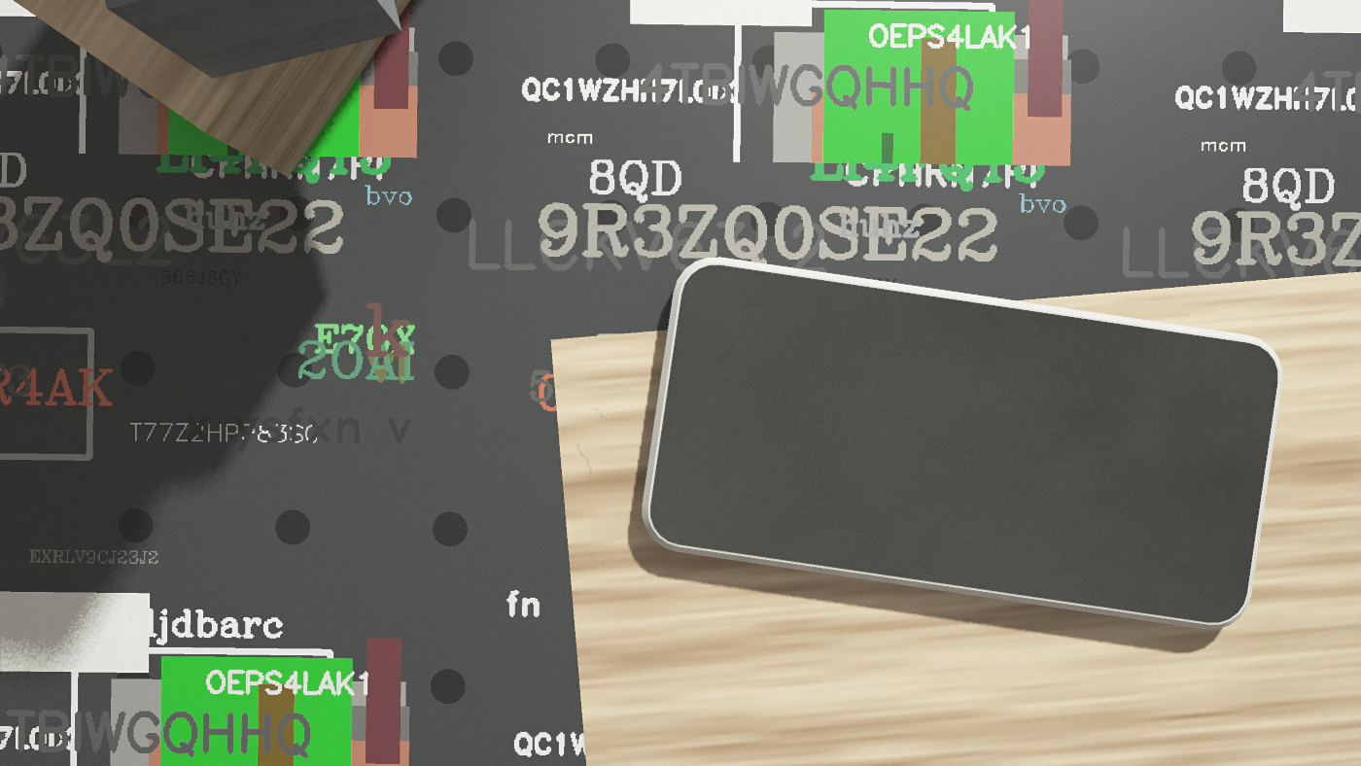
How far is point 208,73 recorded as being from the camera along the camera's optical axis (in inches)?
8.44

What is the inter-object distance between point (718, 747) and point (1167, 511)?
12.1cm

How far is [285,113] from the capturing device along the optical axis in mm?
244

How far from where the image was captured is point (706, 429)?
25.7cm

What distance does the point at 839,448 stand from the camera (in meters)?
0.26

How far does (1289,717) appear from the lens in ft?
0.87

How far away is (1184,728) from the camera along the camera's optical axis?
26.5cm

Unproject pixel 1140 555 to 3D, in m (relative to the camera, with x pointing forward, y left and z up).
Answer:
(0.257, -0.109, -0.041)

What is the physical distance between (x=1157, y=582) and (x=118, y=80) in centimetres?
27.9

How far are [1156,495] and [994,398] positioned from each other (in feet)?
0.15

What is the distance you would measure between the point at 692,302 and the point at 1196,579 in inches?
5.37

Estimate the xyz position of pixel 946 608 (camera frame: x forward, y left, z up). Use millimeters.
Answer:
(265, -65, -55)

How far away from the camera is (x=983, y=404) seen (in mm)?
257

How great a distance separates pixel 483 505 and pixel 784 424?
0.250ft

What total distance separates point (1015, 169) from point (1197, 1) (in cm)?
6.1

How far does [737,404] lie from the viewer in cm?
25.7

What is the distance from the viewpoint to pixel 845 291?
25.7 centimetres

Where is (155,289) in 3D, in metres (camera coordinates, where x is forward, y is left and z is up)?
(0.265, 0.129, 0.023)
